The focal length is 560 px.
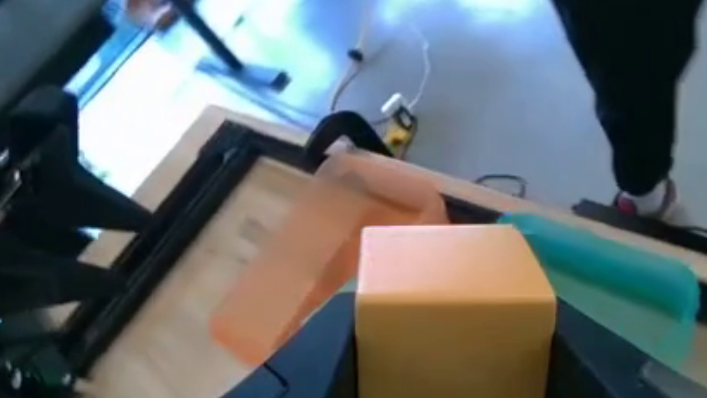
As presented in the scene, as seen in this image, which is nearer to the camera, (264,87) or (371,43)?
(371,43)

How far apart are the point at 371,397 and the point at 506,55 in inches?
77.30

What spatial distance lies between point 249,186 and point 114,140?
8.804 feet

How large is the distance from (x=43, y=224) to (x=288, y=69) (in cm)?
237.8

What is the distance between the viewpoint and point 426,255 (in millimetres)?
97

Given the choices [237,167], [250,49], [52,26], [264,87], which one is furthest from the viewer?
[250,49]

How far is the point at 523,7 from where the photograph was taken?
2013mm

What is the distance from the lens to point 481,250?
9.9 centimetres

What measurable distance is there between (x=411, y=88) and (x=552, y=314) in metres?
2.038

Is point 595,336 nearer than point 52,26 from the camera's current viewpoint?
Yes

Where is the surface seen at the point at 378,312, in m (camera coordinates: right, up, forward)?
(0.004, -0.017, 0.084)

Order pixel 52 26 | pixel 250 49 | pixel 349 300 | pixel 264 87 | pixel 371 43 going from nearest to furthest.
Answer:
pixel 349 300 → pixel 52 26 → pixel 371 43 → pixel 264 87 → pixel 250 49

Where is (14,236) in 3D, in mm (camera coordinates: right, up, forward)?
(-185, -21, 315)

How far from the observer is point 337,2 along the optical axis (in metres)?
2.784

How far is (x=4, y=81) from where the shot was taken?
2.976 feet

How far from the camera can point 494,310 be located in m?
0.082

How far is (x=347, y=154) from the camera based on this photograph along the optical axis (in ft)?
1.651

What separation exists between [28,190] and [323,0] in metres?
2.735

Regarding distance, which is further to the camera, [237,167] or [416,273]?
[237,167]

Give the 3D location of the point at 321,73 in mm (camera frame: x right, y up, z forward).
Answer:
(-133, 544, 2459)

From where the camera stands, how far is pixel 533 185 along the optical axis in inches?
60.12

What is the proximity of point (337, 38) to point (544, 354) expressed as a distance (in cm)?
260.3

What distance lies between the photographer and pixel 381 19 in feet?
8.086
